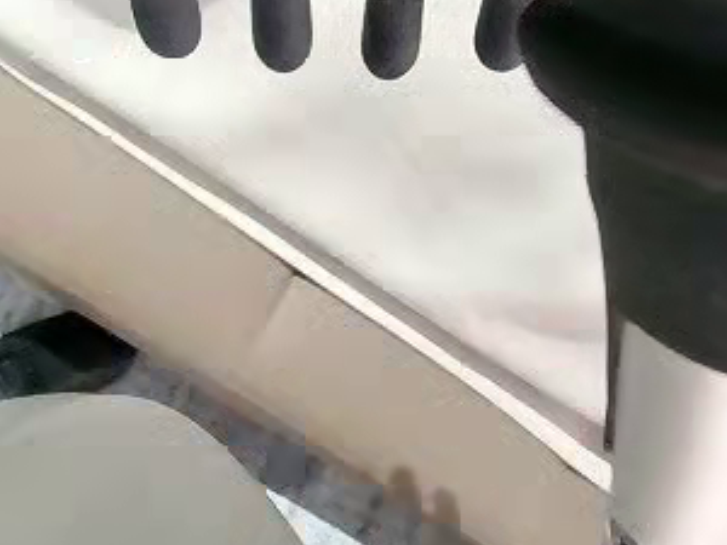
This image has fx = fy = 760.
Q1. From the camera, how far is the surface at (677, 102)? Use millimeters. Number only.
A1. 60

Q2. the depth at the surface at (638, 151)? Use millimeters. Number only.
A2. 67

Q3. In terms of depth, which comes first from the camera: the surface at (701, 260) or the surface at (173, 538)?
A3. surface at (701, 260)

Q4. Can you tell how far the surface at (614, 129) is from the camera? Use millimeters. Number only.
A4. 67

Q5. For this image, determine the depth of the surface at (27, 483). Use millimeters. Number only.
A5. 200

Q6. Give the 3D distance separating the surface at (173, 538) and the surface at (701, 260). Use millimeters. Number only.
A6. 162

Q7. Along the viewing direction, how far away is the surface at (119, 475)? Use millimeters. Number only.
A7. 208

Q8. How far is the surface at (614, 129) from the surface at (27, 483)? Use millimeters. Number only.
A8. 185

